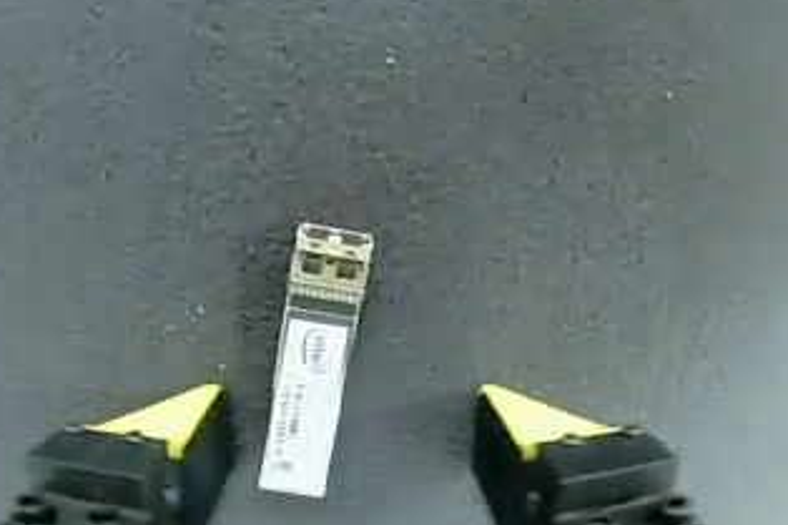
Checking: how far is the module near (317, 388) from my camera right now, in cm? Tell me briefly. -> Close to 9.4 cm.
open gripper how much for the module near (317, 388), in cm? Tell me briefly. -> Roughly 1.3 cm.
